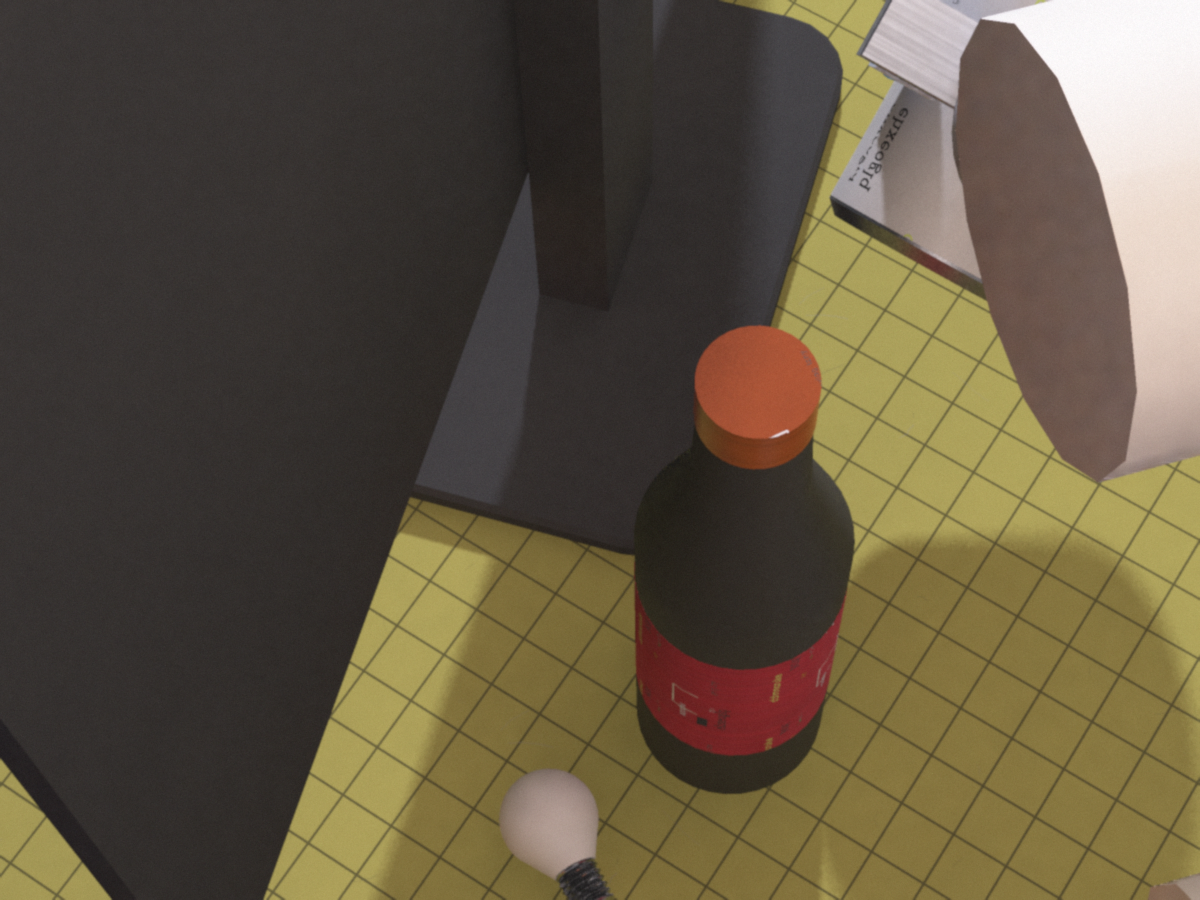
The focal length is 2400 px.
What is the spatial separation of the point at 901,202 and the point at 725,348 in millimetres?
163

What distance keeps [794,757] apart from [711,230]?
19.5cm

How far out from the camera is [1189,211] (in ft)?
1.538

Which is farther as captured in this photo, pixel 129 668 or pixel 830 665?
pixel 830 665

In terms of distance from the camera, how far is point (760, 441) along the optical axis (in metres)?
0.561

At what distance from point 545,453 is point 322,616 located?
171 mm

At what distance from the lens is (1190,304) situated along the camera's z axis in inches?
18.58

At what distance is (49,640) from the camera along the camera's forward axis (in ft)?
1.457

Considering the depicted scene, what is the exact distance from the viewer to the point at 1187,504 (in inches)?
31.58

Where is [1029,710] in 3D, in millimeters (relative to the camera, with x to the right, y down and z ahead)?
(138, 84, 772)

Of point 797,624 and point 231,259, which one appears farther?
point 797,624

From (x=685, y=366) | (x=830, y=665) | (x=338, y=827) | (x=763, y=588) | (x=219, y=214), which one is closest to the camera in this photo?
(x=219, y=214)

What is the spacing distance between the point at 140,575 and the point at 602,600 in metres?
0.320

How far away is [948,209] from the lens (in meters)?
0.708

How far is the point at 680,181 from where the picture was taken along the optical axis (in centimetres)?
84.8

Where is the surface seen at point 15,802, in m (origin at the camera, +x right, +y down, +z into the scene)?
(-0.187, 0.113, 0.766)

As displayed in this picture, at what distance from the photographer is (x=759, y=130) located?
2.811 feet

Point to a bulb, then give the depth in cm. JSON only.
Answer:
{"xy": [555, 831], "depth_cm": 72.9}
